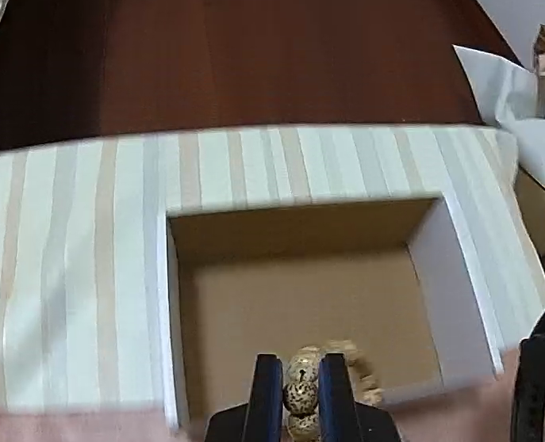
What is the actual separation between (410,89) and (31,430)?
3.431 feet

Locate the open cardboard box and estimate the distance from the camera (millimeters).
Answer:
(308, 289), 334 millimeters

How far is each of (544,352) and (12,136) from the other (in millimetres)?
1033

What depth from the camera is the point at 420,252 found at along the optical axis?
0.340m

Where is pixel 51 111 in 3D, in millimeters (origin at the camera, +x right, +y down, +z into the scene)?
(-482, -241, 964)

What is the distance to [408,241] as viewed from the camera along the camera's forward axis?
1.141ft

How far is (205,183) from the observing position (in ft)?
1.217

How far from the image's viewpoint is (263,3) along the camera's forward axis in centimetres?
120.0

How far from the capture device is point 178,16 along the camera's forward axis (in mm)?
1147

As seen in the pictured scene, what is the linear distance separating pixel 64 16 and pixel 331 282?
115.1 cm

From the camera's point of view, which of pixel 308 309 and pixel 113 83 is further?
pixel 113 83

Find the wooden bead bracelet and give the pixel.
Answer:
(302, 392)

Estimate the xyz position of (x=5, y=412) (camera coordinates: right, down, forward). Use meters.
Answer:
(-0.179, 0.124, 0.270)

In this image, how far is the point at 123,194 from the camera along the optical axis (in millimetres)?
358

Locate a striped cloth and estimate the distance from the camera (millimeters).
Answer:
(7,272), 320 millimeters

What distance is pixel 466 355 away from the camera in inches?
10.97

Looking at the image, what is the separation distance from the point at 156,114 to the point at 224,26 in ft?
1.069

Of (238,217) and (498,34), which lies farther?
(498,34)

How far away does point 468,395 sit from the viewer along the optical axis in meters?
0.305

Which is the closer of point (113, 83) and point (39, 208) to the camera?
point (39, 208)
